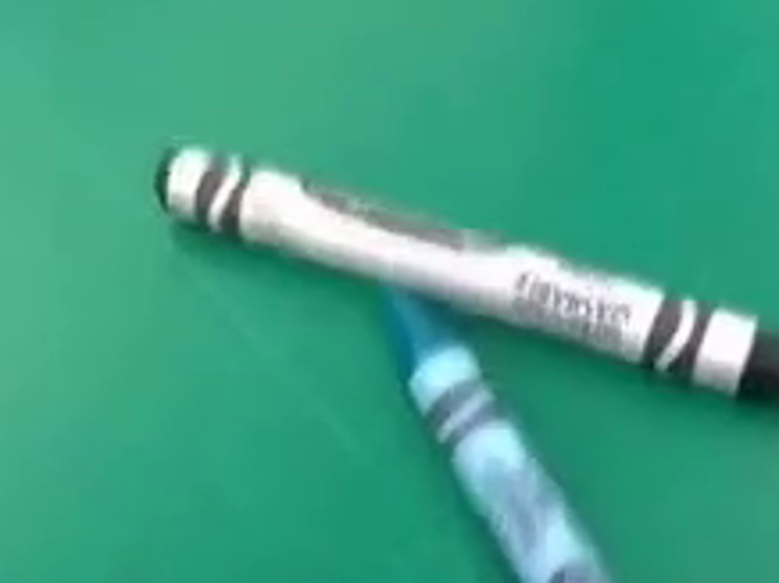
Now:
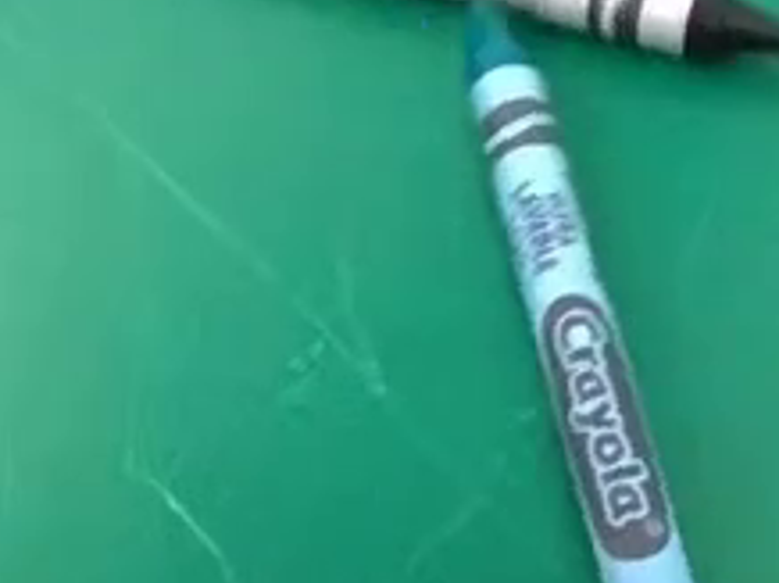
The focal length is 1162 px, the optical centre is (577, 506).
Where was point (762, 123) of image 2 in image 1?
out of view
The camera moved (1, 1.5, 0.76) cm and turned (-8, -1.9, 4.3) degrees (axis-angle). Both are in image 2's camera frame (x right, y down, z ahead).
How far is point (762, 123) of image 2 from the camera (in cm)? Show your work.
In image 1: out of view, so can't triangulate
Depth by eye: about 12.5 cm
